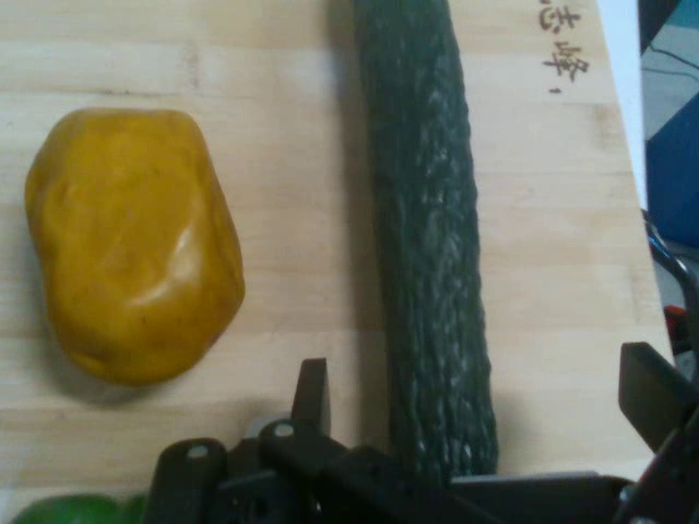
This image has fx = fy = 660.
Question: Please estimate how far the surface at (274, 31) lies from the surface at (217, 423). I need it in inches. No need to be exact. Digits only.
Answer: 6

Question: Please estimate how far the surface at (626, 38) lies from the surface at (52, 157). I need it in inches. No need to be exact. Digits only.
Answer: 10

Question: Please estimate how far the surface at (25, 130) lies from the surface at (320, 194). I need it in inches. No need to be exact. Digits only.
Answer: 4

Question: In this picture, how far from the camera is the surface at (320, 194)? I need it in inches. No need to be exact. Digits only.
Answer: 10

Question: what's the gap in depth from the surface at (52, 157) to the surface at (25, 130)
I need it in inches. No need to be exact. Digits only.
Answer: 2

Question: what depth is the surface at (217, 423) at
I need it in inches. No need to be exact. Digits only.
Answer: 9

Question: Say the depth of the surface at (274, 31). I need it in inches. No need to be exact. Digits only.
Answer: 11

